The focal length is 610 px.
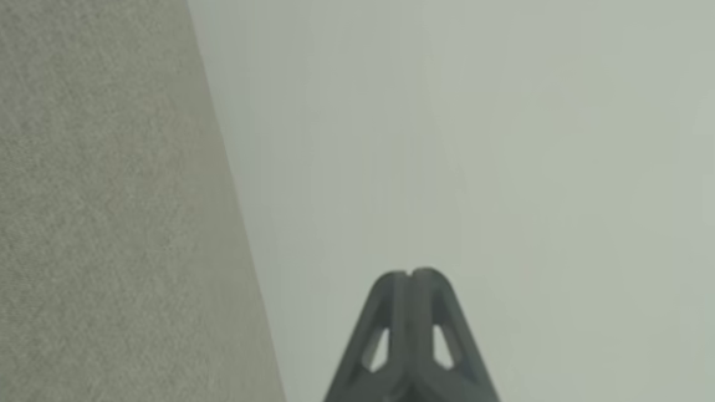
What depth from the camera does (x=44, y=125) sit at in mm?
227

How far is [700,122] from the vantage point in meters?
0.57

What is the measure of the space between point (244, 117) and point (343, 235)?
0.532 feet

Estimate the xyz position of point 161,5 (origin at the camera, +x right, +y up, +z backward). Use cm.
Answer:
(-9.9, 9.9, -33.3)

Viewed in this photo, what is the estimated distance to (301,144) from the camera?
0.63 meters

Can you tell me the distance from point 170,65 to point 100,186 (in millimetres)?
102

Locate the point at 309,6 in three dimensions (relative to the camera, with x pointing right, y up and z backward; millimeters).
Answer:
(-41, 170, -559)

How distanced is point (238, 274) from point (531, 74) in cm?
33.1

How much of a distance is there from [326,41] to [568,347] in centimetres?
46.3

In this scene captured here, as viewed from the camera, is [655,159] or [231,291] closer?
[231,291]

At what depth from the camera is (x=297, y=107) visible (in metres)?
0.61

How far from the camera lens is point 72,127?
0.24m

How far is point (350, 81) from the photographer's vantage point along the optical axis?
588 millimetres

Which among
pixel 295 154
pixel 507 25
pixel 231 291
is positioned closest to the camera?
pixel 231 291

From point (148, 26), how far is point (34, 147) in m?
0.12

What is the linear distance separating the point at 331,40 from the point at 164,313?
0.34 metres

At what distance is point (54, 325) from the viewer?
222 millimetres

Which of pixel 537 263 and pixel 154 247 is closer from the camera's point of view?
pixel 154 247

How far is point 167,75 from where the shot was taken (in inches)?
13.06

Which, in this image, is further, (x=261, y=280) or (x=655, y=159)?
(x=261, y=280)

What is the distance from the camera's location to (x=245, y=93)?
60.6cm

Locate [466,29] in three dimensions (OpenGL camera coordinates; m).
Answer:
(0.098, 0.154, -0.551)

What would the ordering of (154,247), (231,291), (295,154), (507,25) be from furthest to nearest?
1. (295,154)
2. (507,25)
3. (231,291)
4. (154,247)
